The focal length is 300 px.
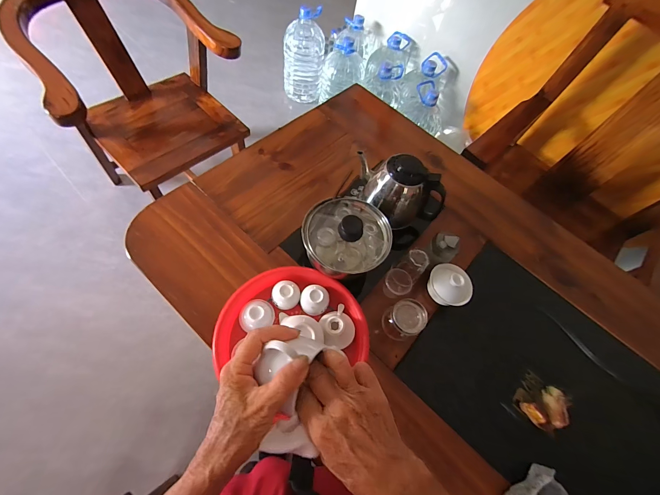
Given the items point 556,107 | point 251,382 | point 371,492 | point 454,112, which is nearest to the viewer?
point 371,492

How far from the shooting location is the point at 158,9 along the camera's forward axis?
196.3 cm

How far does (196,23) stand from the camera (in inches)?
39.92

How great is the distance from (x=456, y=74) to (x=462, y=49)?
0.236 m

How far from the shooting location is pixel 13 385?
1.045 metres

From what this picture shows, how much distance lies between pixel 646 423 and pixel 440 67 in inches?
59.28

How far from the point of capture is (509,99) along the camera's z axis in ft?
4.542

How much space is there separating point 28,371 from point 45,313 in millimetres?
204

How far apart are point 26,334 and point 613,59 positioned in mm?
2367

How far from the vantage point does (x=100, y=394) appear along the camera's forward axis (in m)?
1.030

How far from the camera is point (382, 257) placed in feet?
1.737

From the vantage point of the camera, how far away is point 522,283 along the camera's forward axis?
71.8 cm

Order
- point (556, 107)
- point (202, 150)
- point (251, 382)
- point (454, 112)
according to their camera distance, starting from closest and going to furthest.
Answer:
point (251, 382)
point (202, 150)
point (556, 107)
point (454, 112)

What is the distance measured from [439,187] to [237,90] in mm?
1786

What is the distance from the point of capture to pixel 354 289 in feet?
2.219

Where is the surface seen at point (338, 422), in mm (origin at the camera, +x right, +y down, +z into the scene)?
(8, 153, 260)

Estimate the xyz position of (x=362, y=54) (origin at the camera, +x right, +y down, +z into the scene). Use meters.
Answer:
(0.183, -1.070, 1.651)

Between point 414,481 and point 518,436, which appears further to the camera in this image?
point 518,436

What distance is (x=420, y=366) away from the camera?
57.4cm

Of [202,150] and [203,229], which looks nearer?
[203,229]

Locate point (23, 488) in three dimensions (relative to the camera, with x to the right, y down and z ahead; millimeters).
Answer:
(-956, 752, 929)

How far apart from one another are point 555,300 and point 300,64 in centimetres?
171.5

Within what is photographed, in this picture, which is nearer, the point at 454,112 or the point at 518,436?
the point at 518,436
